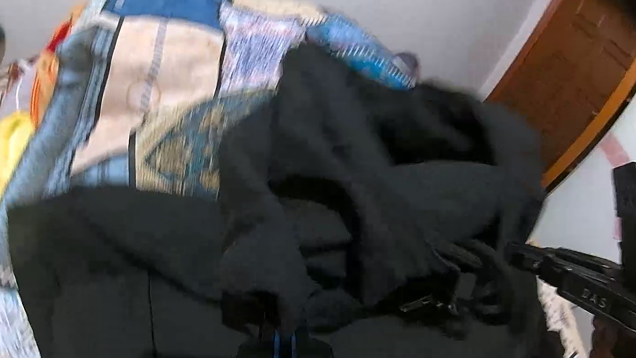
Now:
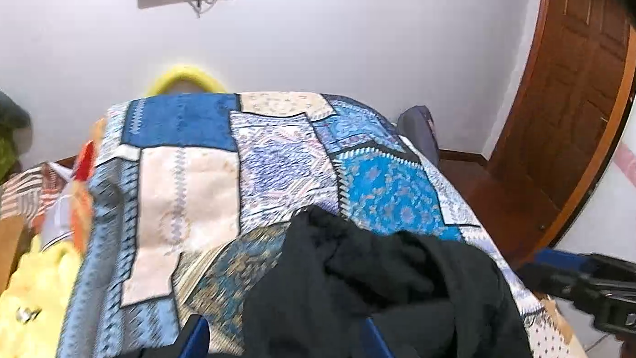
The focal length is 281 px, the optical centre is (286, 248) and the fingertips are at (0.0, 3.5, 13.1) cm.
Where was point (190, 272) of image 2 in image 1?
[155, 128]
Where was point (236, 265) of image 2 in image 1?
[210, 120]
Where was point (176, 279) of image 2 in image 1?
[138, 136]
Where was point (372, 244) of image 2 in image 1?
[394, 92]
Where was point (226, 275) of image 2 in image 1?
[196, 130]
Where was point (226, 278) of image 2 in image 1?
[197, 133]
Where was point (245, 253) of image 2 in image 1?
[222, 109]
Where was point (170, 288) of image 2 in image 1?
[129, 148]
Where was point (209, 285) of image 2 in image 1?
[175, 142]
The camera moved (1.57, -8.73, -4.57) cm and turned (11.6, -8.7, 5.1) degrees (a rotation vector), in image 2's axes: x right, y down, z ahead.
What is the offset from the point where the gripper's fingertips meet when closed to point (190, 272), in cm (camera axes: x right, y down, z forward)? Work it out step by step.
Same point in image 1: (155, 128)
Lens distortion: too large to triangulate
Estimated depth ≈ 31.9 cm
Right of the camera ≈ -11.5 cm
Down from the camera ≈ 2.9 cm
Offset = (right, down, depth) - fingertips = (-11.5, 2.9, 31.9) - (0.0, 3.5, 13.1) = (-11.5, -0.6, 18.8) cm
Between the fingers? no
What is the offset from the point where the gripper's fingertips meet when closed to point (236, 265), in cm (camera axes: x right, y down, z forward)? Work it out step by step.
Same point in image 1: (210, 120)
Lens distortion: too large to triangulate
Estimated depth ≈ 32.3 cm
Right of the camera ≈ -5.9 cm
Down from the camera ≈ 2.0 cm
Offset = (right, down, depth) - fingertips = (-5.9, 2.0, 32.3) - (0.0, 3.5, 13.1) = (-5.9, -1.5, 19.2) cm
Between the fingers? no
